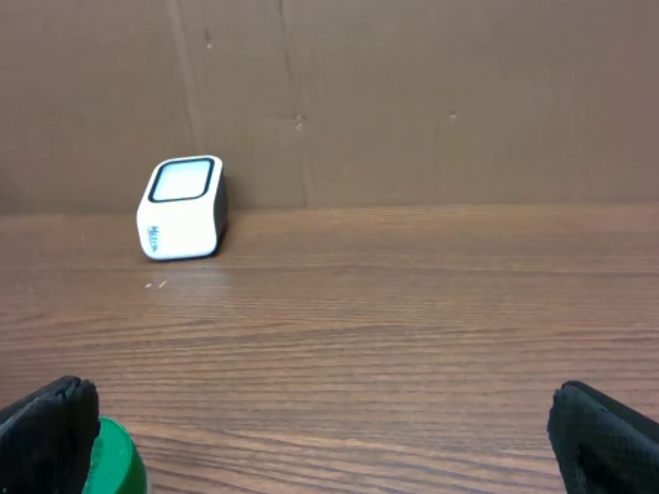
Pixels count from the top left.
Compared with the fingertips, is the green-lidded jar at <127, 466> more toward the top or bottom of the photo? The green-lidded jar at <127, 466> is nearer the bottom of the photo than the fingertips.
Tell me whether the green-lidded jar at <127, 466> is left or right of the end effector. Pretty sure it's left.
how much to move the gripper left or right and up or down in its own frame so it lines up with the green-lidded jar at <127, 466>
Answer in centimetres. It's 8.7 centimetres left and 10.8 centimetres down.
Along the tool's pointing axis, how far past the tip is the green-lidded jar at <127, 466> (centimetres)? 7.1 centimetres along the approach axis.
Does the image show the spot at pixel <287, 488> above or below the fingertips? The spot at pixel <287, 488> appears below the fingertips in the image.
